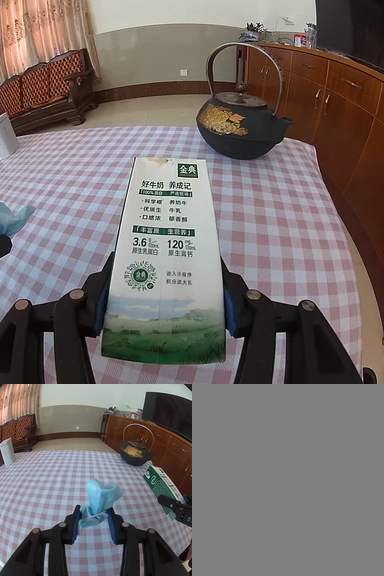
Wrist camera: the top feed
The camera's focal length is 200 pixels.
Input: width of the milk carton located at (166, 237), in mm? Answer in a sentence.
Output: The milk carton located at (166, 237) is roughly 51mm across.
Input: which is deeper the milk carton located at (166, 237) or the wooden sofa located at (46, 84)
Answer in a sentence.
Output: Seen from the camera, of the milk carton located at (166, 237) and the wooden sofa located at (46, 84) the further one is the wooden sofa.
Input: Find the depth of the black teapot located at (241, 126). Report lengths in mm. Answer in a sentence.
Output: The distance between the lens and the black teapot located at (241, 126) is 242mm.
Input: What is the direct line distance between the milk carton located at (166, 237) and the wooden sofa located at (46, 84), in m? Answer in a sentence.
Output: The direct distance between the milk carton located at (166, 237) and the wooden sofa located at (46, 84) works out to 2.726m.
